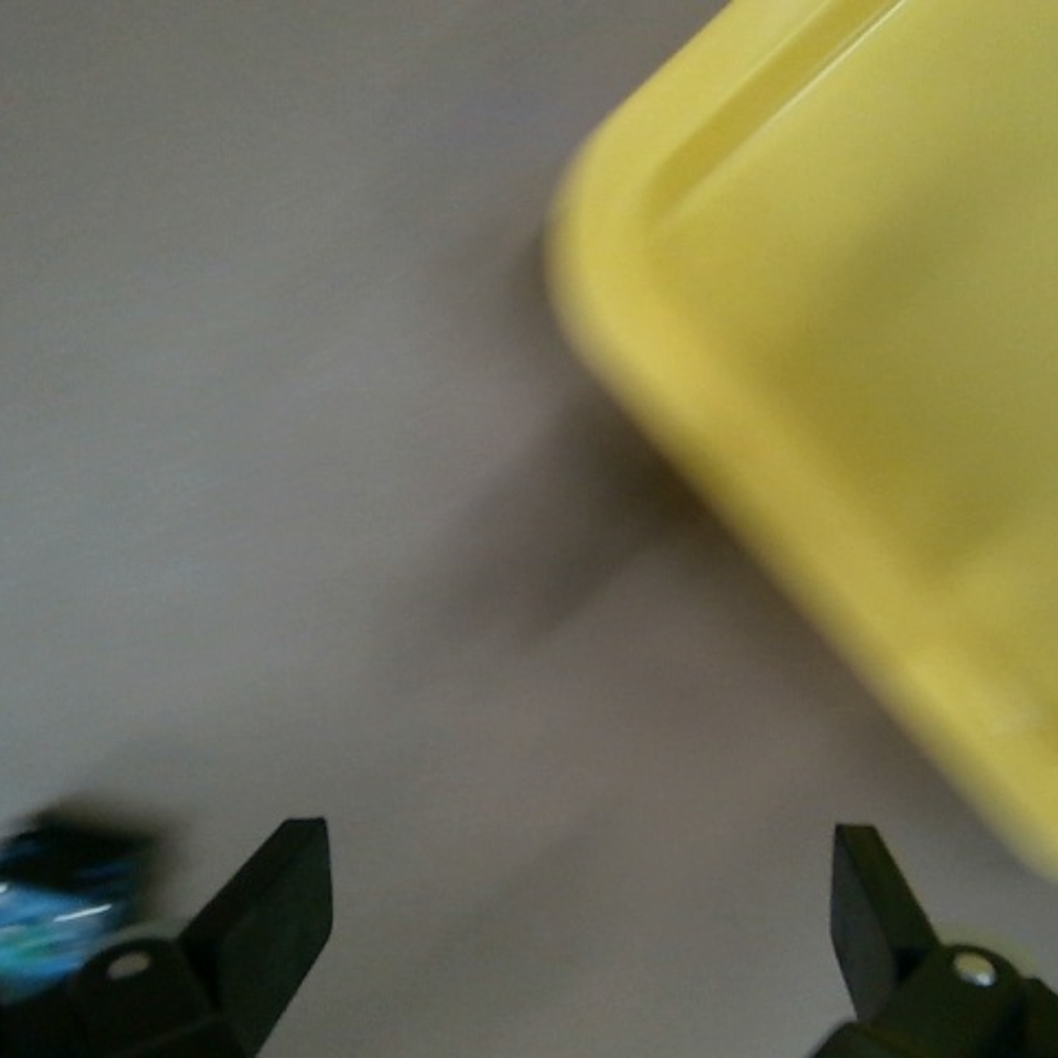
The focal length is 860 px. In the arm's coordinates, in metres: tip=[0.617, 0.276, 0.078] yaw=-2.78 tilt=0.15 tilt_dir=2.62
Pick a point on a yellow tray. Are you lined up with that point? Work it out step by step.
Yellow tray: at (995, 397)
Where the gripper would land: (577, 677)
Gap right in the picture: about 0.118 m
Gap up in the picture: about 0.076 m
Picture right, in the arm's axes = (cos(yaw), sin(yaw)) = (cos(-2.78), sin(-2.78)) = (-0.935, -0.354)
Picture up, in the arm's axes = (-sin(yaw), cos(yaw)) = (0.354, -0.935)
Move = gap right * picture right + gap up * picture up = 0.118 * (-0.935, -0.354) + 0.076 * (0.354, -0.935) = (-0.083, -0.113) m
Goal = tip + move = (0.617, 0.276) + (-0.083, -0.113) = (0.534, 0.163) m
Length of the move = sqrt((-0.083)^2 + (-0.113)^2) = 0.140 m
Lined up (within 0.02 m)? 0.140 >= 0.02, so no
